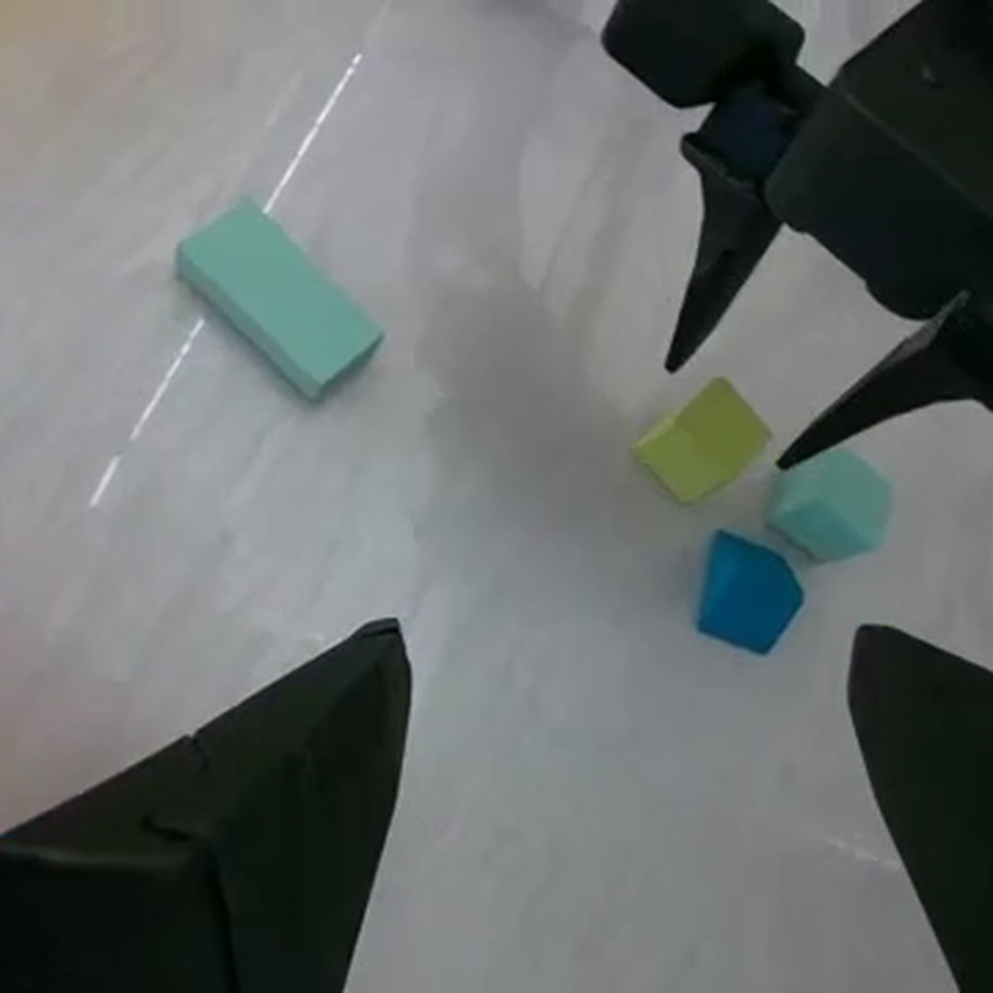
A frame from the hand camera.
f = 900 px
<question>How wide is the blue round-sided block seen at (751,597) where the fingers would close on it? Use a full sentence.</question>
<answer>The width across the blue round-sided block seen at (751,597) works out to 3.5 cm.</answer>
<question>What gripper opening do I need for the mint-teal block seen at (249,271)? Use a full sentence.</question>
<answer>In reality, the mint-teal block seen at (249,271) is 2.9 cm wide.</answer>
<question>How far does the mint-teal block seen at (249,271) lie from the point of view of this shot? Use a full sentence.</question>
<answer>The z-distance from the camera to the mint-teal block seen at (249,271) is 26.7 cm.</answer>
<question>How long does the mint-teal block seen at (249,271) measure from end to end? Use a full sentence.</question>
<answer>Based on the photo, the length of the mint-teal block seen at (249,271) is estimated at 6.0 cm.</answer>
